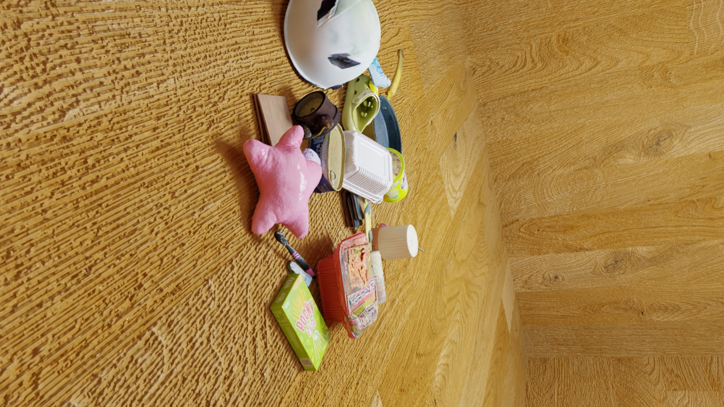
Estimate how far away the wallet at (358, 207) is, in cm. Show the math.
Edges: (354, 194), (354, 228)
Real size ~ 8.0 cm
Size in the image = 228 - 194 = 34 px
Focal length ~ 520 px
Depth = focal length * real size / size in the image = 520 * 8.0 / 34 = 122.4 cm
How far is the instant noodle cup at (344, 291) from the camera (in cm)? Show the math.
Edges: (343, 239), (358, 337)
Real size ~ 19.6 cm
Size in the image = sqrt((358 - 343)**2 + (337 - 239)**2) = 99 px
Depth = focal length * real size / size in the image = 520 * 19.6 / 99 = 102.9 cm
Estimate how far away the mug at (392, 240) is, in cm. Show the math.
Edges: (372, 242), (418, 242)
Real size ~ 11.2 cm
Size in the image = 418 - 372 = 46 px
Depth = focal length * real size / size in the image = 520 * 11.2 / 46 = 126.6 cm
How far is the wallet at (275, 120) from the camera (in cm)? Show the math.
Edges: (263, 94), (273, 146)
Real size ~ 9.4 cm
Size in the image = sqrt((273 - 263)**2 + (146 - 94)**2) = 53 px
Depth = focal length * real size / size in the image = 520 * 9.4 / 53 = 92.2 cm
